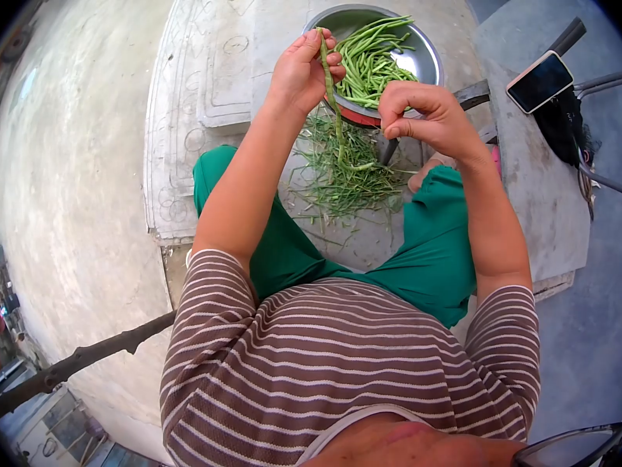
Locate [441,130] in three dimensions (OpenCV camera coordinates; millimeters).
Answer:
(129, -104, 197)

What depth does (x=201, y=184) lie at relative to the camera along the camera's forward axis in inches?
13.33

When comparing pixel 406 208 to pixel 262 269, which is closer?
pixel 262 269

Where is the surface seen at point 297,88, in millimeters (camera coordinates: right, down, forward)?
(-16, -168, 241)

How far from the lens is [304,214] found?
2.808 ft

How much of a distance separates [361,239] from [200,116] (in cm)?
89.5

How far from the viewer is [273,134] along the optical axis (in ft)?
0.868

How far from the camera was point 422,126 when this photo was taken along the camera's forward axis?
0.203 metres

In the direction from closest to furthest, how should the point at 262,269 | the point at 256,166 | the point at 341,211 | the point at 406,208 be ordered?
the point at 256,166 < the point at 262,269 < the point at 406,208 < the point at 341,211

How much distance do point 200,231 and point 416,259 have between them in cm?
37.4

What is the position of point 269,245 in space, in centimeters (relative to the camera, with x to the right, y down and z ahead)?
(-7.5, 2.1, 42.7)

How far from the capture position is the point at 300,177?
0.849m

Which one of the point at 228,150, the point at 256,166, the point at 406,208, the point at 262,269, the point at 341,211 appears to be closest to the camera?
the point at 256,166

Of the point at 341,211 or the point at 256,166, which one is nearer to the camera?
the point at 256,166

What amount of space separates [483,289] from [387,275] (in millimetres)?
207

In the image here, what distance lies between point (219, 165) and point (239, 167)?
0.229 feet

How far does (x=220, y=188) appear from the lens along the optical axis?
0.955 feet

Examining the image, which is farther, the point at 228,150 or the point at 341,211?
the point at 341,211

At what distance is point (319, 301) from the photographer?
30.0 centimetres

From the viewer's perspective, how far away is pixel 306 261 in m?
0.472

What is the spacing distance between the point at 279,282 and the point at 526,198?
0.535 metres

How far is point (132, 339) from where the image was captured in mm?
639

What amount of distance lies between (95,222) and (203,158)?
2179 mm
